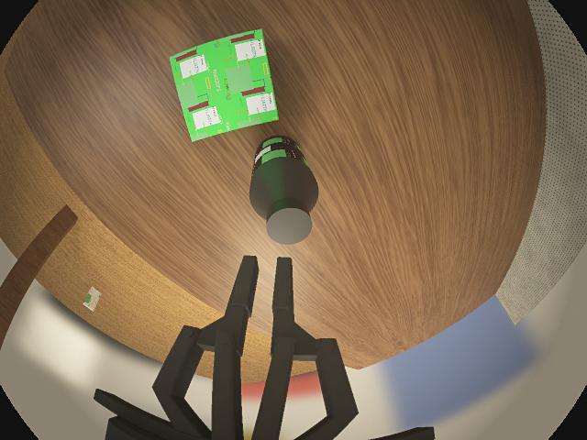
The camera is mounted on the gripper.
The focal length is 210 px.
What distance is the box at pixel (225, 84) from the camera at?
0.146 m.
Would you say the bottle at pixel (283, 190) lies more than 0.3 m from where the camera is? (Y/N)
N.
Relative to pixel (359, 233), how far back does pixel (228, 294) sit?
0.061 m.
Camera distance of pixel (417, 163)?
0.272 m.
Need the camera-distance difference: pixel (75, 225) minus pixel (406, 190).
0.794 m.
How much distance separates the camera from pixel (405, 313)?
0.588 m.
From pixel (453, 280), how far is pixel (406, 190)?
0.469 m.
